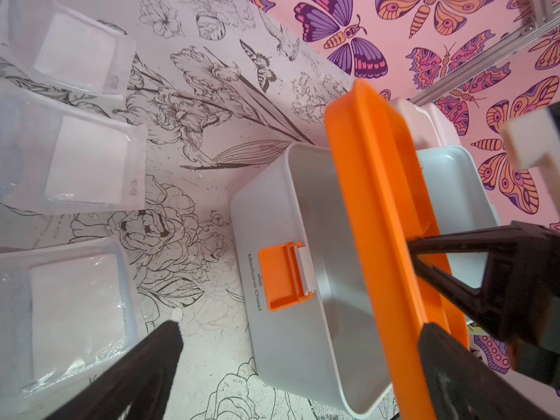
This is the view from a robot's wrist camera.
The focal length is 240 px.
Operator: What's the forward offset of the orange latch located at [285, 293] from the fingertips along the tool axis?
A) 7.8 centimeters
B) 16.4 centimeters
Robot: A)
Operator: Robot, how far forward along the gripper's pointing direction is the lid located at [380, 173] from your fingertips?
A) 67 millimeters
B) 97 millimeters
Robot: A)
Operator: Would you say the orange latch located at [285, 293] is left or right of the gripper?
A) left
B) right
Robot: A)
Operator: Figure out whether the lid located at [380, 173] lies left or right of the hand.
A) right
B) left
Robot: A)
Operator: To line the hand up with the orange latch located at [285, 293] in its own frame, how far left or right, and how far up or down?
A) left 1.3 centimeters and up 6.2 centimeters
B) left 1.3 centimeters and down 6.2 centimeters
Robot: B)
